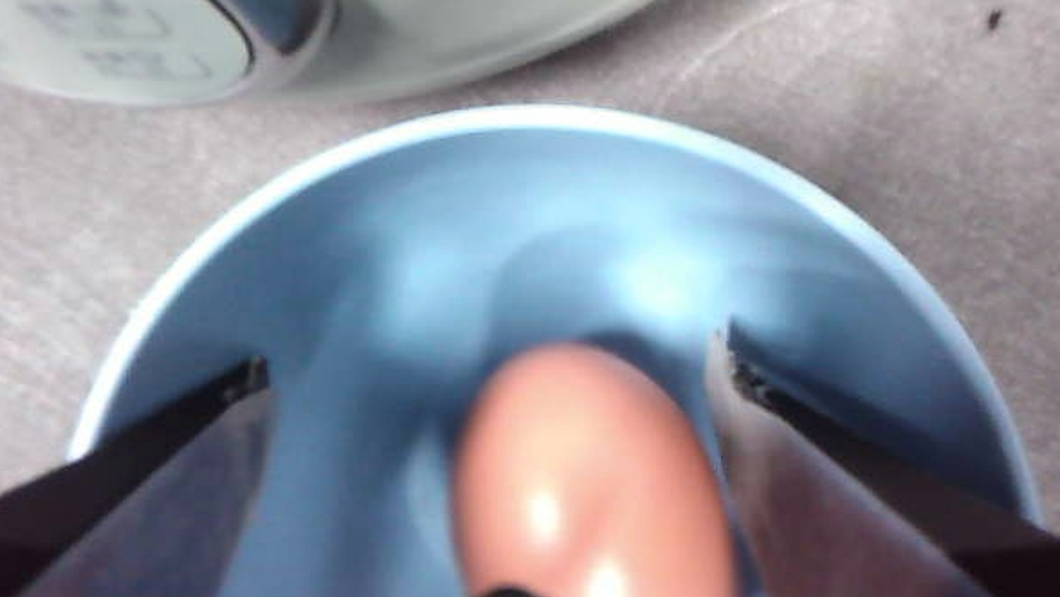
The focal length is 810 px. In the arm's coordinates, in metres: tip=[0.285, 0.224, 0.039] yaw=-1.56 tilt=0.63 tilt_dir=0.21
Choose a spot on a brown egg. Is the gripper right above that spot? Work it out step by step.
Brown egg: at (592, 516)
Spot straight below the gripper: (497, 380)
Gap right in the picture ≈ 0.015 m
Gap up in the picture ≈ -0.020 m
Picture right, in the arm's axes = (cos(yaw), sin(yaw)) = (cos(-1.56), sin(-1.56)) = (0.011, -1.000)
Picture up, in the arm's axes = (-sin(yaw), cos(yaw)) = (1.000, 0.011)
Move = gap right × picture right + gap up × picture up = 0.015 × (0.011, -1.000) + (-0.020) × (1.000, 0.011) = (-0.020, -0.015) m
Target = tip + move = (0.285, 0.224) + (-0.020, -0.015) = (0.265, 0.209) m
Length of the move = √((-0.020)² + (-0.015)²) = 0.025 m
Lined up (within 0.02 m)? 0.025 ≥ 0.02, so no
